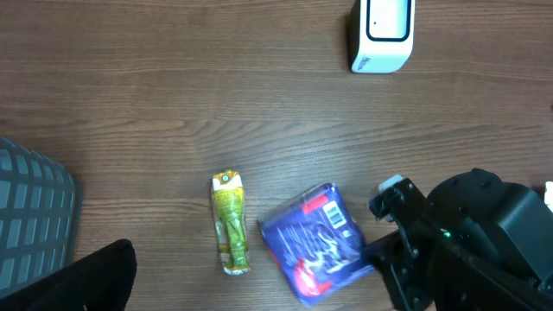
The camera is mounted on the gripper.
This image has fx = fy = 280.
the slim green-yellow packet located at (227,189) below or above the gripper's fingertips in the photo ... above
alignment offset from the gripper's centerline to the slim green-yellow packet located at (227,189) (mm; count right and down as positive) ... (-68, 134)
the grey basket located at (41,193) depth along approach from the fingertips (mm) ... 191
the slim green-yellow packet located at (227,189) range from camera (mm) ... 378
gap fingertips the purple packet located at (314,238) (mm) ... 293
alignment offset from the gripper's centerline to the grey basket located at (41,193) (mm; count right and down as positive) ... (-267, 104)
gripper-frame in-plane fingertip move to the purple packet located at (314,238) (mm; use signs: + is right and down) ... (48, 192)
